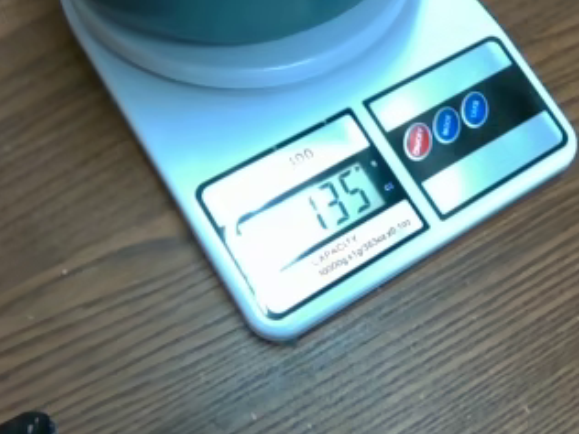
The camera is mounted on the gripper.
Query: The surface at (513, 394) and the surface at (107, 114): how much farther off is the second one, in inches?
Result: 1.8 in.
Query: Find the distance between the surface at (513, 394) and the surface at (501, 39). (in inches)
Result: 5.7 in.
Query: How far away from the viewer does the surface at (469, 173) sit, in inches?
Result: 8.9 in.
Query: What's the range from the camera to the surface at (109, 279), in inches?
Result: 8.9 in.
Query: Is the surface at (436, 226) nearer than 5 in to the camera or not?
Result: No.
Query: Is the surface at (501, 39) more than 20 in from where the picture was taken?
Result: No.
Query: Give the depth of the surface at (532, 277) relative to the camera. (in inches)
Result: 8.9 in.
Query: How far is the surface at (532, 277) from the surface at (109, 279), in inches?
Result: 6.4 in.
